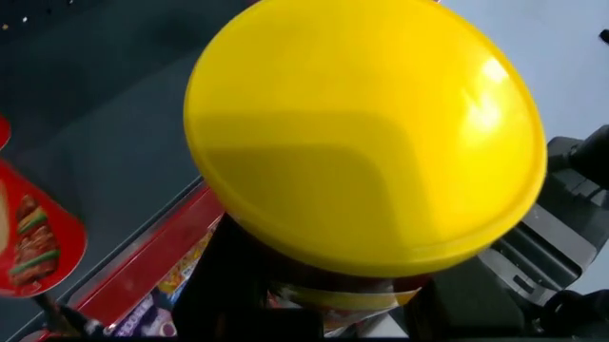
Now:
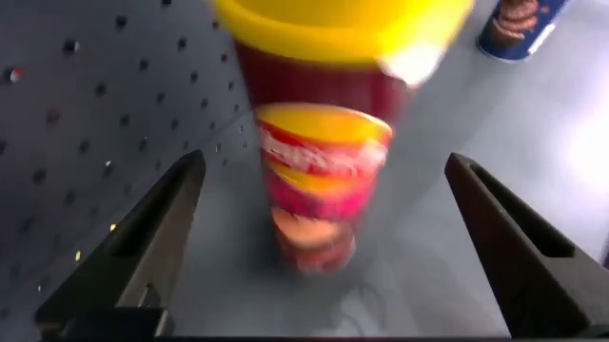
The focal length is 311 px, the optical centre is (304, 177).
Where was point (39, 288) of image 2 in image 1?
out of view
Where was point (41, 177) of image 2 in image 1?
out of view
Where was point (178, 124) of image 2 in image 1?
out of view
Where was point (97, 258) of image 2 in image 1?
on the gripper
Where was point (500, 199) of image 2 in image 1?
on the gripper
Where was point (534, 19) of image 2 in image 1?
out of view
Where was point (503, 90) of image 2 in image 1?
out of view
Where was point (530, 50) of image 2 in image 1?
out of view
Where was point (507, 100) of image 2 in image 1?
out of view
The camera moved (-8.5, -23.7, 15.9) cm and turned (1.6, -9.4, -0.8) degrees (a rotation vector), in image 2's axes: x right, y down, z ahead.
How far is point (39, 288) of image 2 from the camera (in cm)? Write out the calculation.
Match in image 1: out of view, so can't triangulate
Depth by eye ≈ 22.2 cm
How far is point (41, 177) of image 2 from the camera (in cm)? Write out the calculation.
Match in image 1: out of view, so can't triangulate
Depth by eye ≈ 18.3 cm
